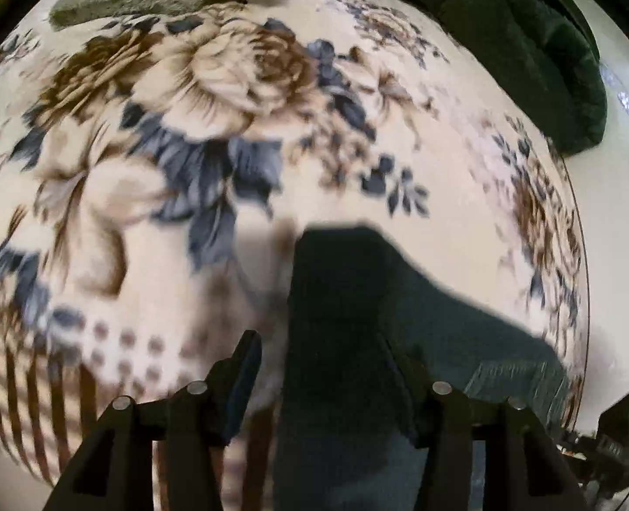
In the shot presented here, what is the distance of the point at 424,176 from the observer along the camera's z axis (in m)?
0.217

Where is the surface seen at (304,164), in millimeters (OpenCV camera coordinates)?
(-7, -65, 183)

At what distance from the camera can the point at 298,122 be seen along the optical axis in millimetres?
189

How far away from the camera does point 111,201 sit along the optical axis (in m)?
0.135

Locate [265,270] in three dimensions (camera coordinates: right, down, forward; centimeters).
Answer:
(-3.0, 0.9, 16.1)

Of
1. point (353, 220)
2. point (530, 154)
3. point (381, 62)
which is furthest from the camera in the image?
point (530, 154)

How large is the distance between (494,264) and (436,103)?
0.196m

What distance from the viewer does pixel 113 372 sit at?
0.379 ft

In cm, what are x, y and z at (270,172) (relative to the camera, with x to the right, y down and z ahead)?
(-3.0, -5.7, 17.4)

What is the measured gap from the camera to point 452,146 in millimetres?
242

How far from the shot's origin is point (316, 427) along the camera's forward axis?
132 mm

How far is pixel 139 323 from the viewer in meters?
0.129

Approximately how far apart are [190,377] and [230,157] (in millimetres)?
144

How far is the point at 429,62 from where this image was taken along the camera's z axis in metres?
0.281

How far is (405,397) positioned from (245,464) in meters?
0.129

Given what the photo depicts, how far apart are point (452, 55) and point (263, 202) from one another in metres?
0.448

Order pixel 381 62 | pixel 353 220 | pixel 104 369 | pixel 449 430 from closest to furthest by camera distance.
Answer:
pixel 449 430 → pixel 104 369 → pixel 353 220 → pixel 381 62

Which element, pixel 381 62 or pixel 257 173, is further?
pixel 381 62

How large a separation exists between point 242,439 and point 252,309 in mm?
85

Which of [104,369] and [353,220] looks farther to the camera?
[353,220]

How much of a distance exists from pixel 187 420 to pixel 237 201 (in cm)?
13.4

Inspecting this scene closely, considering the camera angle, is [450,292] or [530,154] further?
[530,154]

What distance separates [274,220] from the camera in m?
0.168
